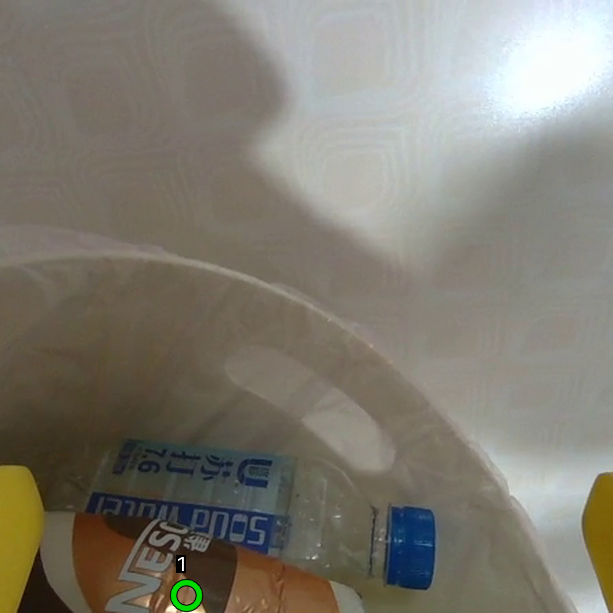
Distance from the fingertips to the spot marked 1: 0.09 meters.
